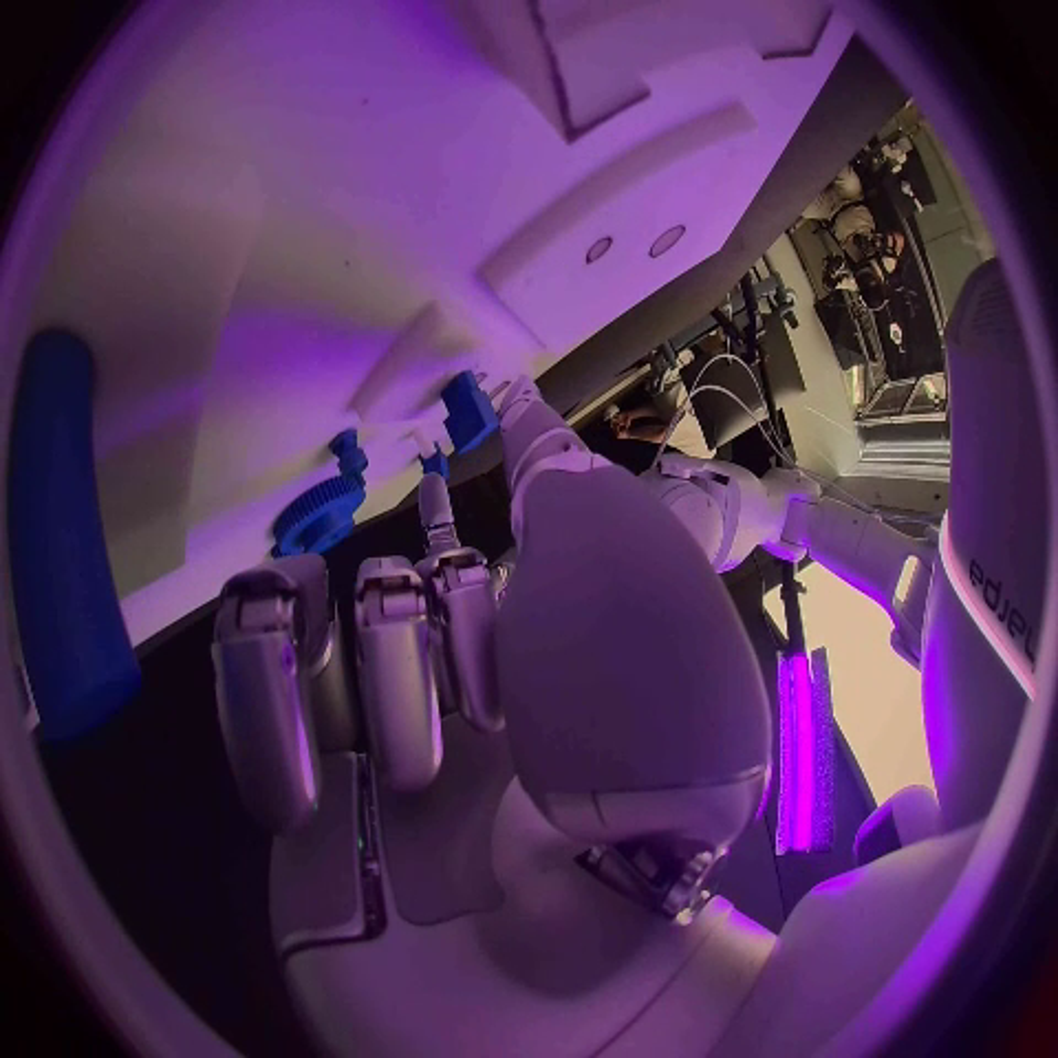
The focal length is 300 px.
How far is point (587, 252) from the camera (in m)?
0.095
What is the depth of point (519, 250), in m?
0.082
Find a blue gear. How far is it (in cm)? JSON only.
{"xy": [316, 512], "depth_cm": 14.3}
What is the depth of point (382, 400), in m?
0.111
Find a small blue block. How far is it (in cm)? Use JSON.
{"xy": [468, 411], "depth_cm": 13.3}
